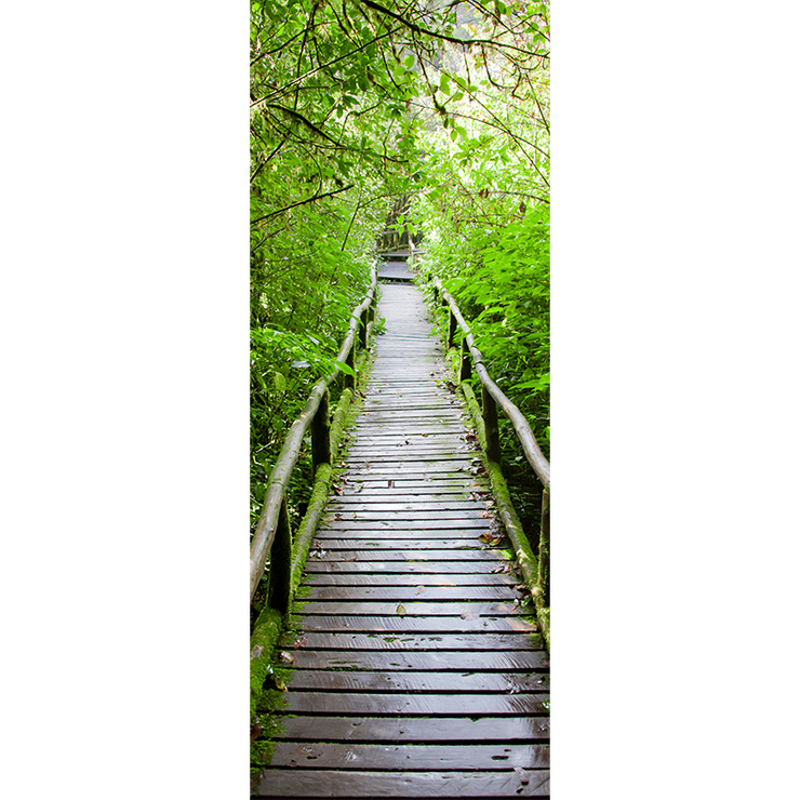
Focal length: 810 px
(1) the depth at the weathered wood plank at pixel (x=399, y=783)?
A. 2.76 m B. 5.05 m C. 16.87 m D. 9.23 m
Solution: A. 2.76 m
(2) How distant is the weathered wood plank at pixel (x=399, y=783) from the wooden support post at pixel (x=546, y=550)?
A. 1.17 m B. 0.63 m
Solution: A. 1.17 m
